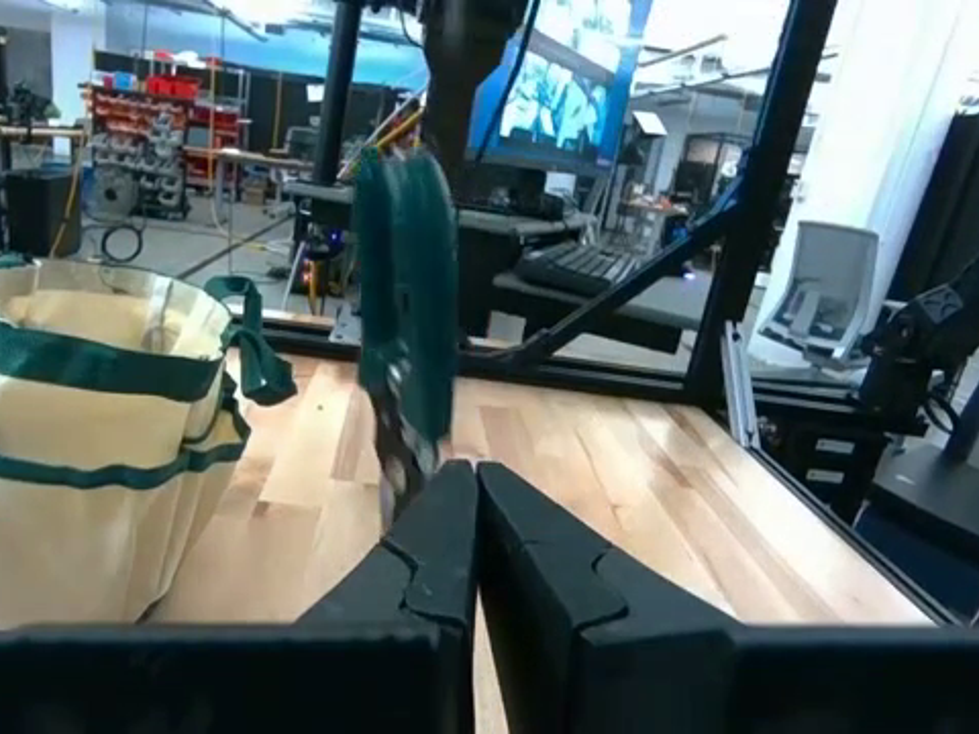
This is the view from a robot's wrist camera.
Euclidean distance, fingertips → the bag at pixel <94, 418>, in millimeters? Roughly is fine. 239
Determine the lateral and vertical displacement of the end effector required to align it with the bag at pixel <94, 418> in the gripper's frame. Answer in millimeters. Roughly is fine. left by 154; down by 64
